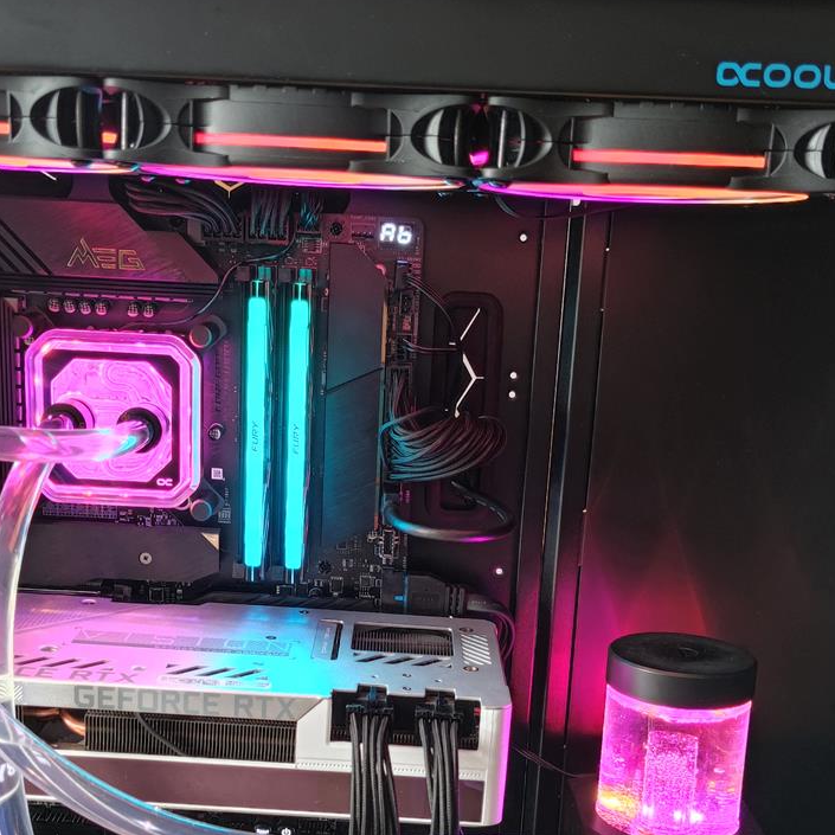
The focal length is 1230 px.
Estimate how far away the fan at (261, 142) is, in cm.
44.9
